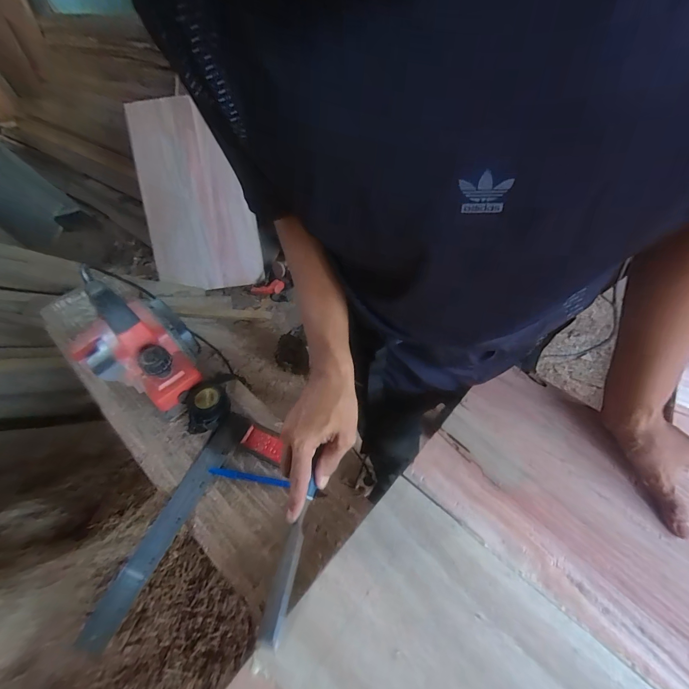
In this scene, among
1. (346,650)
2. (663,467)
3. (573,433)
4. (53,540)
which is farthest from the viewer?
(53,540)

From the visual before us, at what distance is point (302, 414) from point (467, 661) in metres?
0.28

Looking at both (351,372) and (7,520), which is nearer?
(351,372)

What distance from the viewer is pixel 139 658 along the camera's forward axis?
0.46 m

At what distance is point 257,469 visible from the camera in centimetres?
49.5

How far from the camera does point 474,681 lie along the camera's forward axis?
320 mm

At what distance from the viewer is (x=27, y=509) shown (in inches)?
27.27

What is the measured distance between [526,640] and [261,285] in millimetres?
1772

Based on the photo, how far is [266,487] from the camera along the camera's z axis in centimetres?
47.8

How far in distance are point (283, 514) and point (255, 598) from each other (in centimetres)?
9.1

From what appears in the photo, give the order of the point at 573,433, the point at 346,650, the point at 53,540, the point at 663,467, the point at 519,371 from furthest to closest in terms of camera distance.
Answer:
the point at 53,540 → the point at 519,371 → the point at 573,433 → the point at 663,467 → the point at 346,650

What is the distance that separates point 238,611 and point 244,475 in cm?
20.3

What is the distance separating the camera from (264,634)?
0.34 meters

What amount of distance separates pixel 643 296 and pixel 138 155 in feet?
6.69

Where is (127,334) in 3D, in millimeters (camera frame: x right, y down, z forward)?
(-317, -15, 513)

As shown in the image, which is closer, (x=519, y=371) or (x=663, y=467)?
(x=663, y=467)

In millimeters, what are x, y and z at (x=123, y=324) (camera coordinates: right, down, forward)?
(-317, -28, 503)

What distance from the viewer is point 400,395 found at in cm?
54.1

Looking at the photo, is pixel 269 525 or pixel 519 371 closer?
pixel 269 525

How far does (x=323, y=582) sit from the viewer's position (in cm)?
36.8

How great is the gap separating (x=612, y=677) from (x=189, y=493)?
493 millimetres

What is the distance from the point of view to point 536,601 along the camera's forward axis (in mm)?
354

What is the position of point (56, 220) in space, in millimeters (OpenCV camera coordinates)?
(-1721, -740, 2090)
